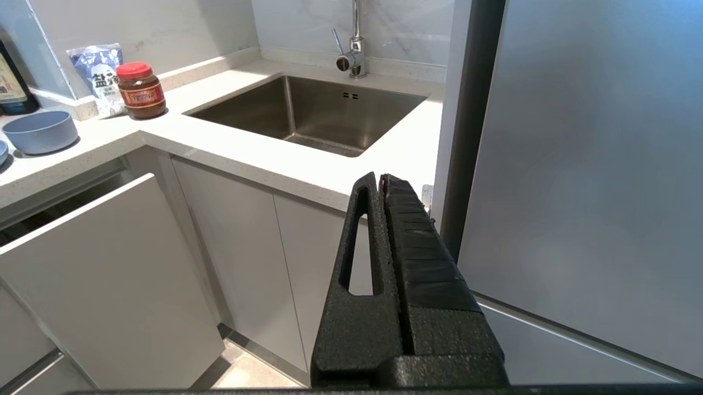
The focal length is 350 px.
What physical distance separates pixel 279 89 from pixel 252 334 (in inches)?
30.11

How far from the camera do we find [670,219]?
28.3 centimetres

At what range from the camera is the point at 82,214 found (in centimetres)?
64.6

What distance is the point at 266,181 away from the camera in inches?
24.96

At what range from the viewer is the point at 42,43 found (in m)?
0.740

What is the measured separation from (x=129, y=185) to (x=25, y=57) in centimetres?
45.0

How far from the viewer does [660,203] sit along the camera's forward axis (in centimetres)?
28.2

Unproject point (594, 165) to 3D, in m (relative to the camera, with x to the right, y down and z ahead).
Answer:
(0.211, -0.029, 0.297)

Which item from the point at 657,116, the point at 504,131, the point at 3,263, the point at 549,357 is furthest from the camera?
the point at 3,263

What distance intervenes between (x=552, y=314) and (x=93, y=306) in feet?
2.716

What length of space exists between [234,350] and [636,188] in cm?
118.1

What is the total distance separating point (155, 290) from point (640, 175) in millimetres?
920

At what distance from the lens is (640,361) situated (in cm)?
36.2

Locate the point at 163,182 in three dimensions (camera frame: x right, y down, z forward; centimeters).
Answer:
(-46.4, -4.1, 86.3)

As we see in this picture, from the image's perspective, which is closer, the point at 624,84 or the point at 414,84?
the point at 624,84

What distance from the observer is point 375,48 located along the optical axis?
100.2 cm

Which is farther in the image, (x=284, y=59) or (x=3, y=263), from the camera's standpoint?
(x=284, y=59)

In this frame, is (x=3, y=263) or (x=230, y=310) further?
(x=230, y=310)

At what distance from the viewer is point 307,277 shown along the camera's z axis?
2.511 feet

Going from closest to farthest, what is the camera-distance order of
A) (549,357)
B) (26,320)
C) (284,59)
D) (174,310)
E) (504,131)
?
1. (504,131)
2. (549,357)
3. (26,320)
4. (174,310)
5. (284,59)

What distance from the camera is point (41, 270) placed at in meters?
0.612

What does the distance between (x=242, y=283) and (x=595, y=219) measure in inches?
32.92

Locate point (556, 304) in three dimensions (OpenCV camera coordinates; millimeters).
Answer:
(227, 117, 380)
